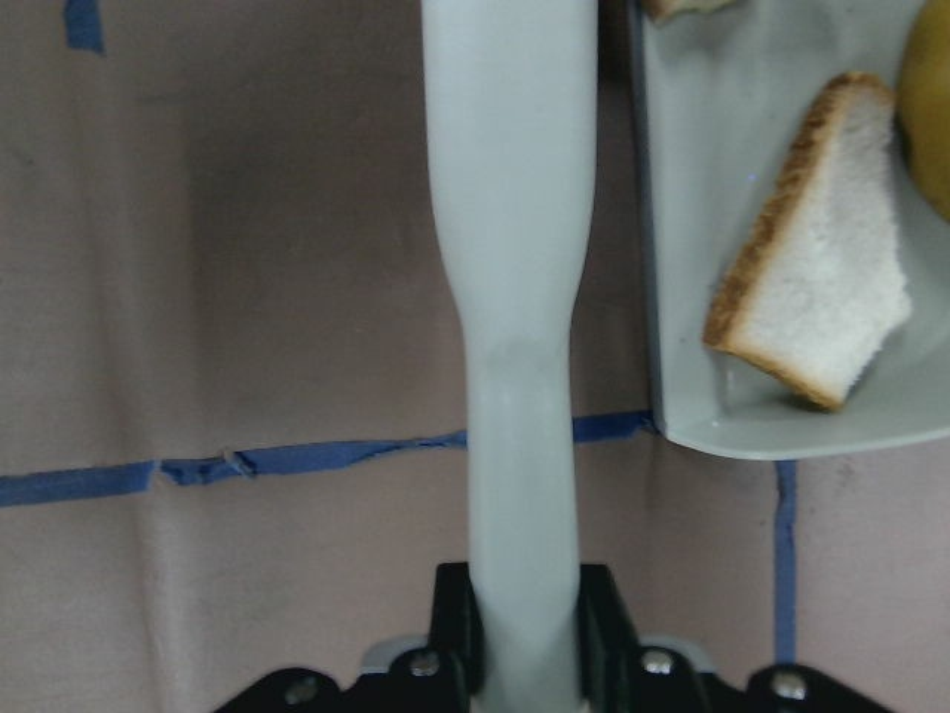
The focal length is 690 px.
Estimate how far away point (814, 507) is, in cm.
27.9
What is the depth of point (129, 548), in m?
0.233
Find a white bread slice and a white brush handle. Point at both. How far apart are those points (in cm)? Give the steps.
White bread slice: at (809, 300), depth ≈ 23.9 cm
White brush handle: at (509, 63), depth ≈ 15.4 cm
Difference in the image plane ≈ 11.7 cm
Depth difference = 23.9 - 15.4 = 8.5 cm
Straight-line distance = √(difference in the image plane² + depth difference²) = √(11.7² + 8.5²) = 14.5 cm
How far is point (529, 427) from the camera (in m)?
0.152
